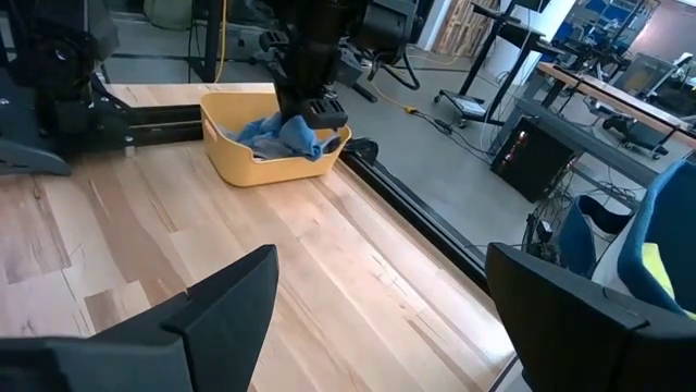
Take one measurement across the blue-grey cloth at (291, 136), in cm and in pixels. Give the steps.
Physical size ≈ 18.1 cm
Opposite edges: (227, 134), (338, 139)
Apparent size = √((338 − 227)² + (139 − 134)²) = 111 px
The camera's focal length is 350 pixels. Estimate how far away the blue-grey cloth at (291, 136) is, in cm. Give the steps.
Depth = focal length × physical size ÷ apparent size = 350 × 18.1 ÷ 111 = 57.1 cm
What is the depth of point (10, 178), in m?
0.387
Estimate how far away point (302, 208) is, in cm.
50.8
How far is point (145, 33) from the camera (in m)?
2.778
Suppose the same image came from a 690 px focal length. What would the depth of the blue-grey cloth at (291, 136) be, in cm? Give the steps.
Depth = focal length × physical size ÷ apparent size = 690 × 18.1 ÷ 111 = 112.5 cm
